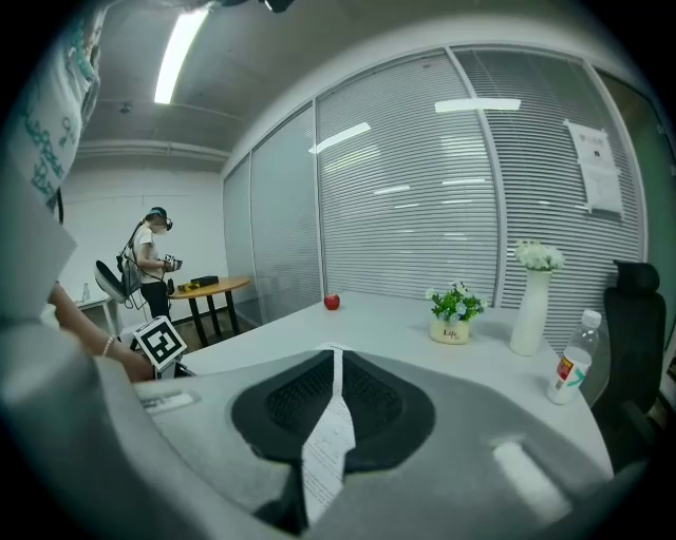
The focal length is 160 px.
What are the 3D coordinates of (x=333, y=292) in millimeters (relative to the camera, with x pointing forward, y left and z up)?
(1213, 38, -169)

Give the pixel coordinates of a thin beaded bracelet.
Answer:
[108, 345]

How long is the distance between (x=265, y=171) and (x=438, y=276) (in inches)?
75.70

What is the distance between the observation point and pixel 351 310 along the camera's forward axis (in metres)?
0.75

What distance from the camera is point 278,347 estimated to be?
0.46 metres

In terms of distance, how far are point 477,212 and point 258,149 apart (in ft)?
7.55

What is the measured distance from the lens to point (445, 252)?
2.425ft

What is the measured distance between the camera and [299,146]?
119.2 cm

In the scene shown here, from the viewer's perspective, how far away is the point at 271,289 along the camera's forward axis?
1.72 m

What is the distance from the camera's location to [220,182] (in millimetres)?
2338

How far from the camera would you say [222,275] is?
2491 millimetres

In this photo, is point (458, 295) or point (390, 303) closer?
point (458, 295)

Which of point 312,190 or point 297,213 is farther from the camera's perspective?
point 297,213

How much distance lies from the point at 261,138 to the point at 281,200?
994 millimetres

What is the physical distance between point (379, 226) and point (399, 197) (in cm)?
20.4

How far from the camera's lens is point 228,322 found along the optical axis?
7.418 ft

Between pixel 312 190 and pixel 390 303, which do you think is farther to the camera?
pixel 312 190

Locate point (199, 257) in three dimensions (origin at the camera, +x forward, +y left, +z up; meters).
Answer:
(2.190, 2.363, 0.221)
